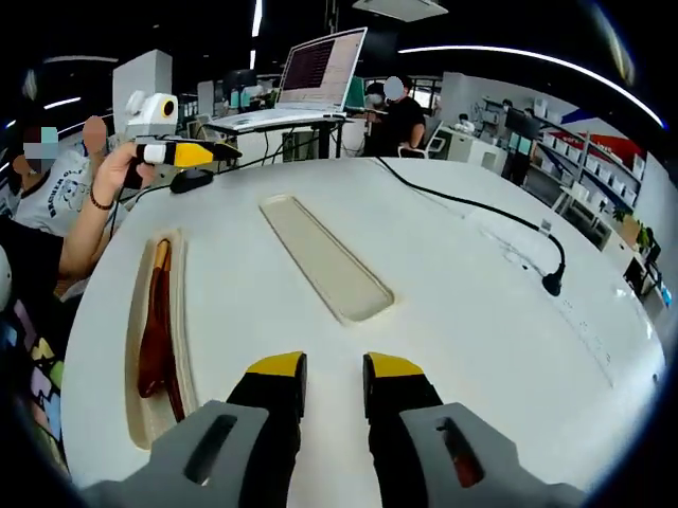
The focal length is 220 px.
> What depth would a depth sensor at the camera report for pixel (168, 367)?
4.2 in
> How far from pixel (168, 367) is pixel (377, 96)?
92.5 in
> How far does pixel (425, 248) lie from the point of view of this shot?
10.0 in
> Between pixel (470, 231) and pixel (290, 375), which is further from where the shot was taken?
Pixel (470, 231)
> How far is pixel (247, 74) away from pixel (470, 231)?
164.1 in
> What's the straight distance from pixel (369, 320) over to pixel (290, 375)?
3.9 in
> farther from camera: pixel (369, 320) than pixel (377, 96)? Write 1 for yes and 0 for no.
0
> Guess how far pixel (247, 74) is from the lens.
104.0 in
